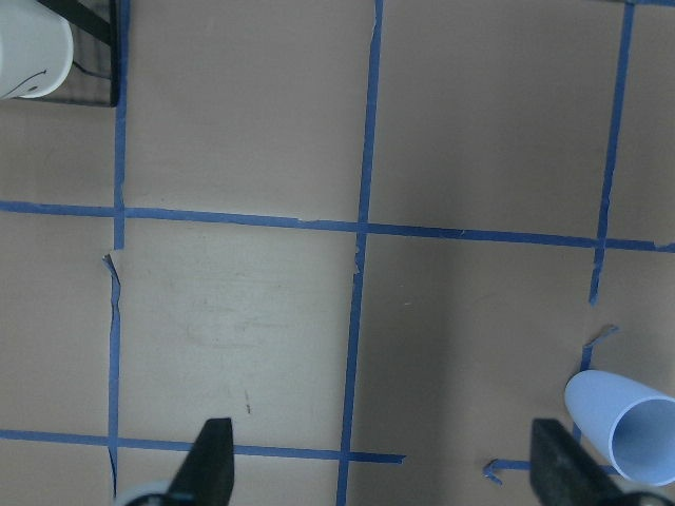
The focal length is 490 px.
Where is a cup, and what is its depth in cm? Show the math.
Pixel: (643, 443)
Opposite edges: (620, 376), (620, 473)
Apparent size = 473 - 376 = 97 px
Actual size ≈ 8.5 cm
Distance = focal length × actual size / apparent size = 490 × 8.5 / 97 = 42.9 cm
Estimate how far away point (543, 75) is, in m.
0.474
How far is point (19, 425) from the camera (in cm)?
50.3
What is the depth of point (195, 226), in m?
0.484
